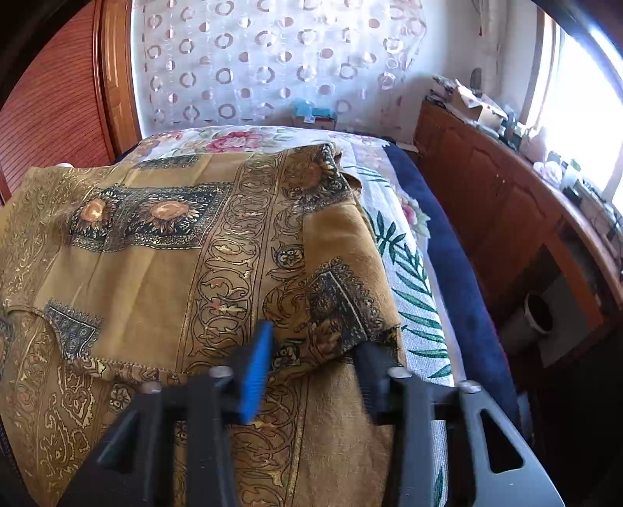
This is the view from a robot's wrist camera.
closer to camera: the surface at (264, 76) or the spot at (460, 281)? The spot at (460, 281).
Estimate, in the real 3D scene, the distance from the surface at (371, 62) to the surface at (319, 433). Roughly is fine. ~194 centimeters.
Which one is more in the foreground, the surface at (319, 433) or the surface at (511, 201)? The surface at (319, 433).
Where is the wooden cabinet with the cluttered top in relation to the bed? To the right of the bed
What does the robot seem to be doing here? Folding or spreading a patterned cloth
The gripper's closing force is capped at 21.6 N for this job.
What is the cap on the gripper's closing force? The closing force is capped at 21.6 N.
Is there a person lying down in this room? No, nobody is visible.
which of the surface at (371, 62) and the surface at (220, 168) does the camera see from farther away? The surface at (371, 62).
